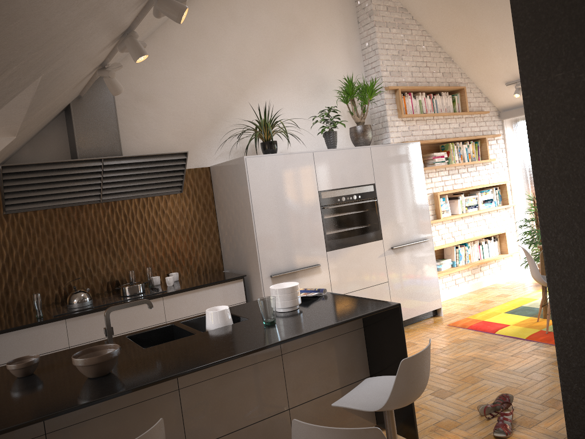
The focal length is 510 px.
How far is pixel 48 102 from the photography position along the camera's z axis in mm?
2905

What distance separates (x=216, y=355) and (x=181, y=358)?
0.58 feet

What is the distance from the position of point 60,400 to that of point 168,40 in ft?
12.7

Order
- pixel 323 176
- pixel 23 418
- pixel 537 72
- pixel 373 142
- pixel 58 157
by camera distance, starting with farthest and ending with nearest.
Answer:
pixel 373 142 → pixel 323 176 → pixel 58 157 → pixel 23 418 → pixel 537 72

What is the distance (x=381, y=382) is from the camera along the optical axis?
8.22 ft

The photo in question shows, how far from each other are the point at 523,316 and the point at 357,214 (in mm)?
2043

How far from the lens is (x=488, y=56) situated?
6.54m

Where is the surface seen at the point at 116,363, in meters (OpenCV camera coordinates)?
(-0.84, 0.80, 2.43)

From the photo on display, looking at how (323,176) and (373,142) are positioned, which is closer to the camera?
(323,176)

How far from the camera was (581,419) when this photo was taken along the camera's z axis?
54 cm

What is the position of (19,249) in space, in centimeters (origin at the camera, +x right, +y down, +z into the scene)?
(-228, 43, 423)

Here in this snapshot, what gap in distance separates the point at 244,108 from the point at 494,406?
3659mm

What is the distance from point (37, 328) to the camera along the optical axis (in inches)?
147

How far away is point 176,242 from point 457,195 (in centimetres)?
393

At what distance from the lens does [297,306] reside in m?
3.05

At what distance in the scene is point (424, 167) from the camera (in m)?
6.35

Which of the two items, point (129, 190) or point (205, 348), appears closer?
point (205, 348)

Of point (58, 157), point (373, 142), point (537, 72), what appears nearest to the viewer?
point (537, 72)

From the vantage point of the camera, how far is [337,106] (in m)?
6.13

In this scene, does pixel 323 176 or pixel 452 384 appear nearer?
pixel 452 384

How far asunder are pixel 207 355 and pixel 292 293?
0.77 metres

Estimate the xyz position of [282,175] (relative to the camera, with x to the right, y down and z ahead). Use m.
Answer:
(-0.09, -0.21, 4.73)

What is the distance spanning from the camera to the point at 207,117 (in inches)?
205
